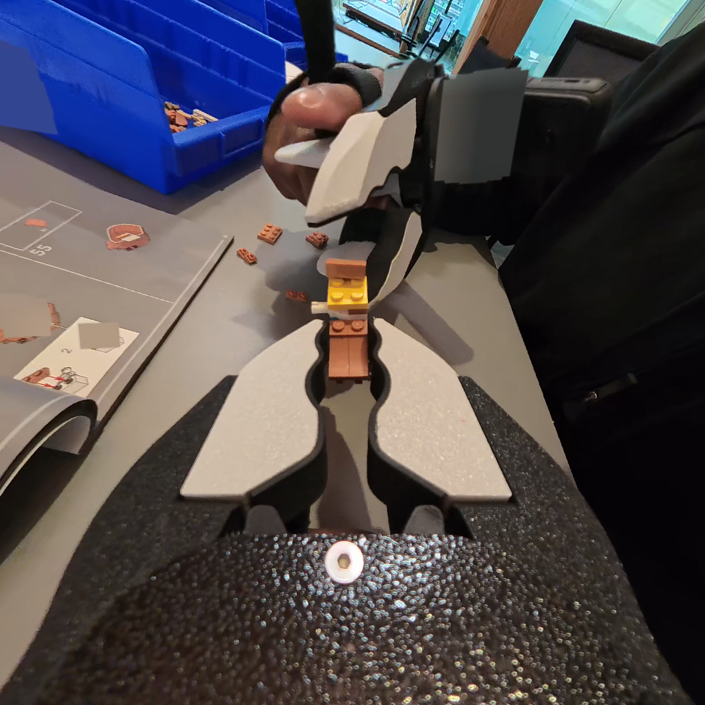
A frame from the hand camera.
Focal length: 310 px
In this picture, how far from the camera is pixel <249, 114>? No need to be exact. Use a full sentence.

The distance from the camera to pixel <249, 114> comes out to 31 centimeters.

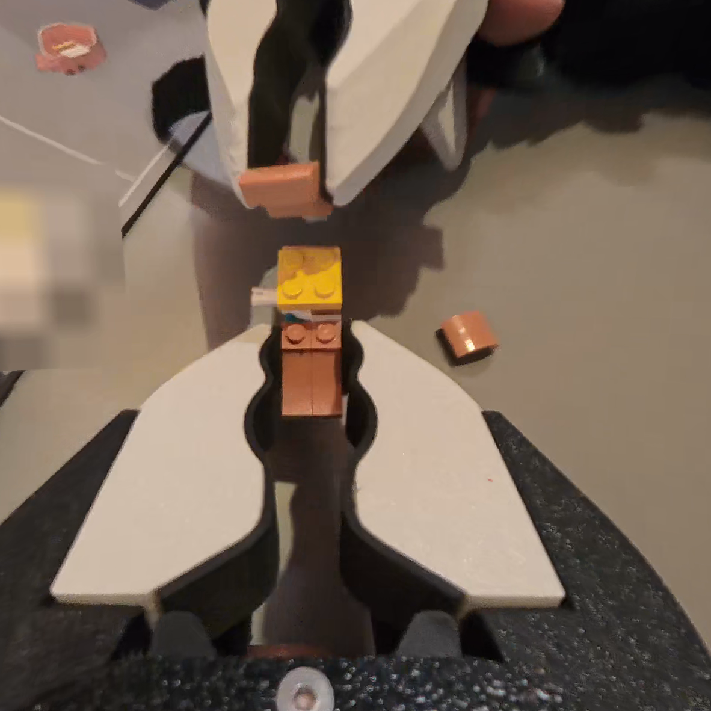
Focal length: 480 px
In this picture, how far from the camera is pixel <664, 436>? No need to be exact. Use a full sentence.

The distance from the camera to pixel <664, 436> comes out to 21 centimeters.

